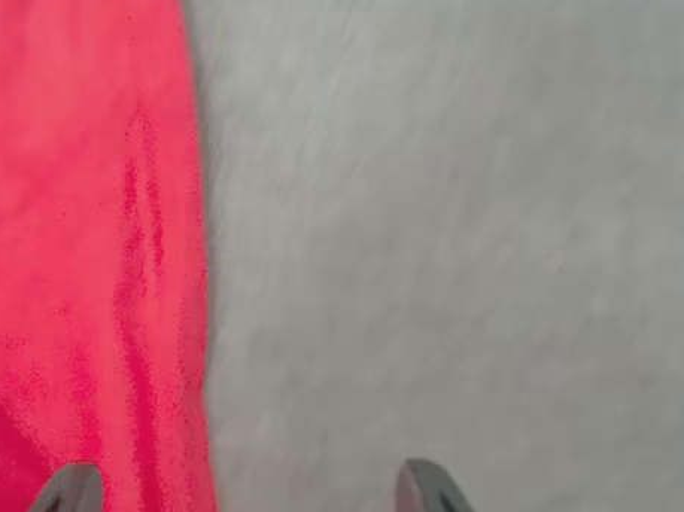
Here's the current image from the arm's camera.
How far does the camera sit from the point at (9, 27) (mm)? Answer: Roughly 192 millimeters.
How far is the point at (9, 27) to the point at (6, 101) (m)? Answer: Looks like 0.020 meters.
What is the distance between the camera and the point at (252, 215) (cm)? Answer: I'd estimate 19.0 centimeters.
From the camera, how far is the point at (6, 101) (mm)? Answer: Maybe 188 millimeters.
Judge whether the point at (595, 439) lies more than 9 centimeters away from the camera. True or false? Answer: true
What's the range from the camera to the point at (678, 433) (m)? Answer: The depth is 0.181 meters.
